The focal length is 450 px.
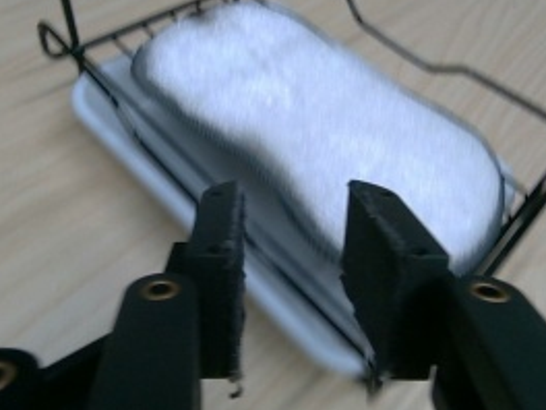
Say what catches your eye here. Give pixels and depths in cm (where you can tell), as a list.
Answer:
- white tray (118, 131): 19.6 cm
- black wire basket (437, 69)

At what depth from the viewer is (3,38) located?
0.249 metres

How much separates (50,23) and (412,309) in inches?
10.79

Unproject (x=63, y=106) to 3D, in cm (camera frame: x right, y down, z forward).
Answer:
(-11.0, -5.1, 22.9)

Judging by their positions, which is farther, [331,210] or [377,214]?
[331,210]

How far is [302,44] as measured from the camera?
8.03 inches

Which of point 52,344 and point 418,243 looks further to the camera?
point 52,344

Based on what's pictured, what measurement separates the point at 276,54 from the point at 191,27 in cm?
4.0

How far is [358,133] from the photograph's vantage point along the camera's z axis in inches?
7.06

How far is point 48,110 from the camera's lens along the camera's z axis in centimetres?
22.6

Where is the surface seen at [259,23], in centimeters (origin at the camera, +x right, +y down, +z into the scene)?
(-0.6, -8.4, 20.5)

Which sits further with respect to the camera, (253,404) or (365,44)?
(365,44)

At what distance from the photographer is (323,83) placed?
0.192m

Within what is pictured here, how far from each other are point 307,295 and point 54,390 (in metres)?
0.119

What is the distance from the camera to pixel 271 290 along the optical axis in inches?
6.60

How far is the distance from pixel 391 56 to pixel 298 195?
17.9 cm

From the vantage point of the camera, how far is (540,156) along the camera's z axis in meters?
0.269

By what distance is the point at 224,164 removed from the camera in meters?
0.202
